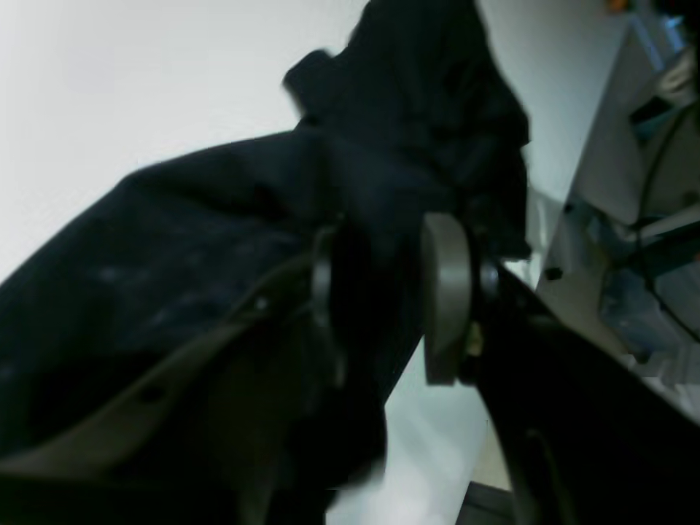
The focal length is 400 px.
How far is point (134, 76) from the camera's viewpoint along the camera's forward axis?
217 mm

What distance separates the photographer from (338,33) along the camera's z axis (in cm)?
28.9

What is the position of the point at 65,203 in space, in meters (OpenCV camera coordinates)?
(-0.125, -0.026, 0.193)

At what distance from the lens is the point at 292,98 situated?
10.09 inches

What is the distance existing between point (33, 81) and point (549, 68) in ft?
1.547

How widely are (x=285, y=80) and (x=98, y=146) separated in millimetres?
113

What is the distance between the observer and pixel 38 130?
7.64 inches

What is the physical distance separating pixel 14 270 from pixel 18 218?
0.023 meters

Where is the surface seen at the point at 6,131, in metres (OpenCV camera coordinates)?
(-0.146, -0.056, 0.189)

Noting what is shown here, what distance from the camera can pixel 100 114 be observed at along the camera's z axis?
8.15 inches

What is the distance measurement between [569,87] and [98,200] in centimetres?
50.0

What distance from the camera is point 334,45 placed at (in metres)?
0.282

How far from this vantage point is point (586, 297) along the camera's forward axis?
1515 millimetres

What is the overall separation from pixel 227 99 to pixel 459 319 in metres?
0.206

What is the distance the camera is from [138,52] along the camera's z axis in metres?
0.221

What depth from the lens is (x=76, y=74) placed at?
0.205m

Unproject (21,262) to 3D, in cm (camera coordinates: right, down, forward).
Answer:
(-13.4, 0.0, 18.1)
